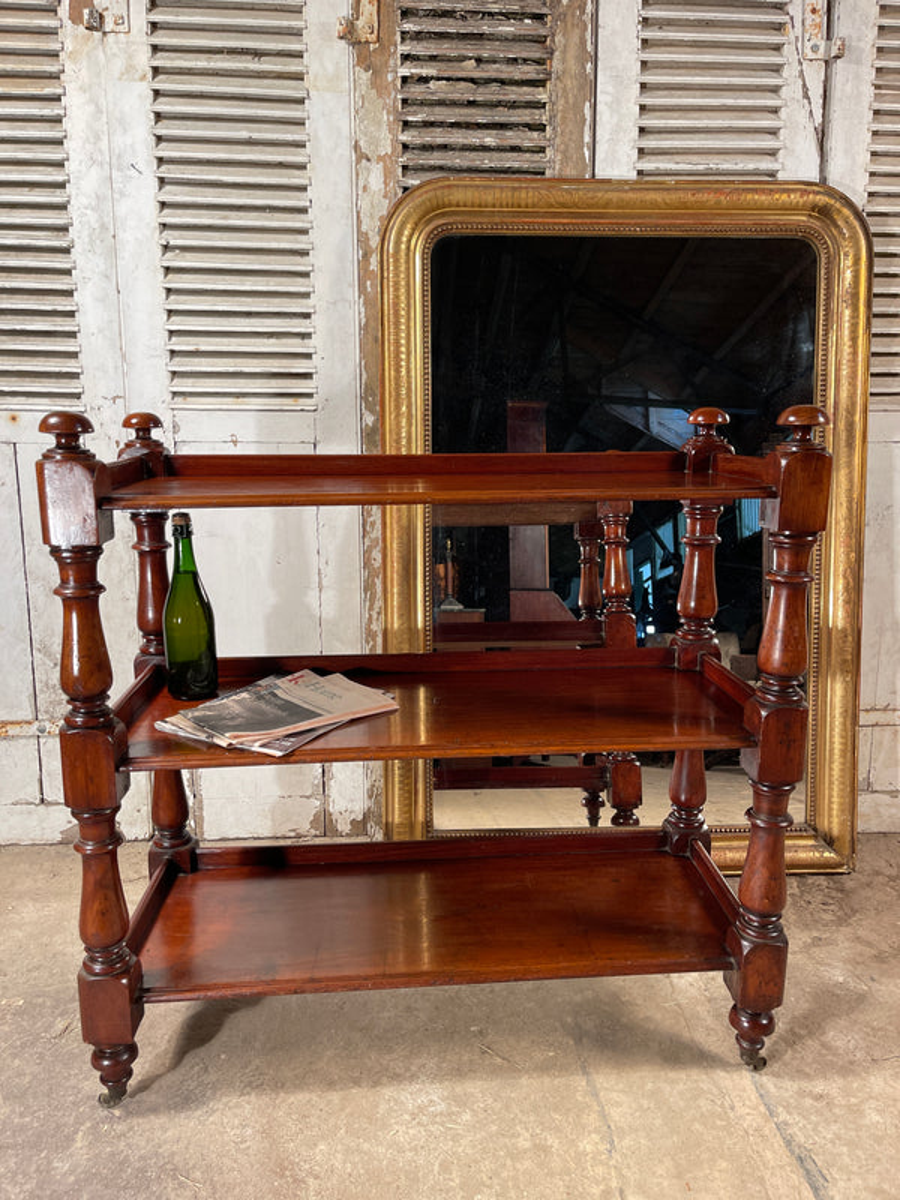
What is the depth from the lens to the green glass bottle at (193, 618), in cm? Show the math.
Opposite edges: (181, 512), (194, 701)
Physical size across the line of sight ≈ 39.2 cm
Size in pixels = √((194 - 181)² + (701 - 512)²) = 189 px
Focal length ≈ 920 px
Distance = focal length × physical size / size in pixels = 920 × 39.2 / 189 = 190.8 cm
